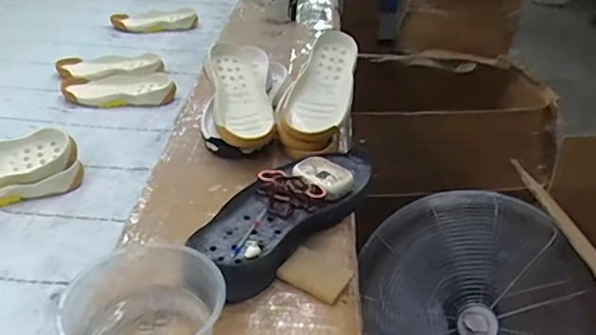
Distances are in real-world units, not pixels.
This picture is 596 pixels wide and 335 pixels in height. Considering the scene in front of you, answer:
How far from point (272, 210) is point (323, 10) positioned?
91.4 cm

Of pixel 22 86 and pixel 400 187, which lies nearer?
pixel 22 86

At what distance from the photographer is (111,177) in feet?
2.642

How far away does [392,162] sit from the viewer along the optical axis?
1532mm

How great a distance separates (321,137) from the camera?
772 millimetres

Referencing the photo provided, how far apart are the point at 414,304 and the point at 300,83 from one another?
668 millimetres

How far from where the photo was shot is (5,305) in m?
0.589

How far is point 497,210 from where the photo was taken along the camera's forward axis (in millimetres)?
1083

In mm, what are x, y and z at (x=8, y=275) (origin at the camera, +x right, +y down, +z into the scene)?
(-342, 128, 634)

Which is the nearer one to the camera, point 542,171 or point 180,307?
point 180,307

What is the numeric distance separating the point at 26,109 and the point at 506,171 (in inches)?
44.62

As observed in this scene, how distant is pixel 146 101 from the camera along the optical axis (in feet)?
3.369

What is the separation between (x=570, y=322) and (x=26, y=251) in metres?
1.011

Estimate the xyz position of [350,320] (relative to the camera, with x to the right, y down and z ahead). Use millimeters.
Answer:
(54, 157, 552)

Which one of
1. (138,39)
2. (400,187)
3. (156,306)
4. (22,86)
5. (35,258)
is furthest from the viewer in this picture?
(400,187)

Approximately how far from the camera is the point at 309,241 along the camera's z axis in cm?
62.2

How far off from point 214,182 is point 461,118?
2.762ft

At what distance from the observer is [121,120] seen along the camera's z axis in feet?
3.160

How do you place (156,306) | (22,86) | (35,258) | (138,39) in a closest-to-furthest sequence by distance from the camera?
(156,306), (35,258), (22,86), (138,39)

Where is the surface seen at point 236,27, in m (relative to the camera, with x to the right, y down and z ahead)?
(-0.152, -0.343, 1.321)

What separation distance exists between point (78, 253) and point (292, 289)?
290 mm

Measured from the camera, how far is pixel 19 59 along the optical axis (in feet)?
3.912

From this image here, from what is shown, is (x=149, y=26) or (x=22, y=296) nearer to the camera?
(x=22, y=296)
